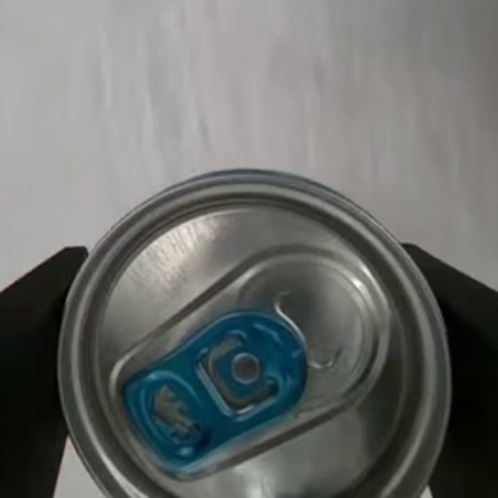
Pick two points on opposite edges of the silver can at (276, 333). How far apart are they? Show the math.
Physical span ≈ 4.9 cm
Endpoints: (62, 332), (444, 335)
Span in pixels = √((444 − 62)² + (335 − 332)²) = 382 px
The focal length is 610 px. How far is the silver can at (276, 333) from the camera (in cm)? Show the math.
Distance = focal length × physical span ÷ span in pixels = 610 × 4.9 ÷ 382 = 7.8 cm
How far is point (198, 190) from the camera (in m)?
0.083
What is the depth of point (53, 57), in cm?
36.7
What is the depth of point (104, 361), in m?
0.082
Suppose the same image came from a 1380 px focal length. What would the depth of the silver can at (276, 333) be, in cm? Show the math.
Distance = focal length × physical span ÷ span in pixels = 1380 × 4.9 ÷ 382 = 17.7 cm
